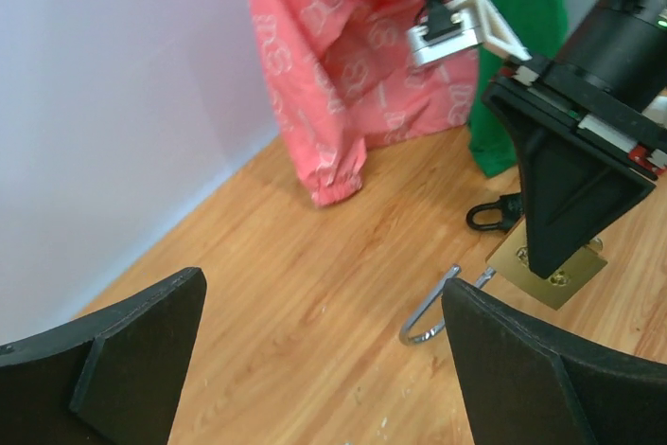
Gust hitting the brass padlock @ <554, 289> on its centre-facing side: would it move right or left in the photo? right
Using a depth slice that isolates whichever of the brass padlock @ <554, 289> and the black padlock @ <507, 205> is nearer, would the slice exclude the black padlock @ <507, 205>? yes
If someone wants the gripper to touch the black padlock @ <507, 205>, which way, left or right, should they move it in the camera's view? right
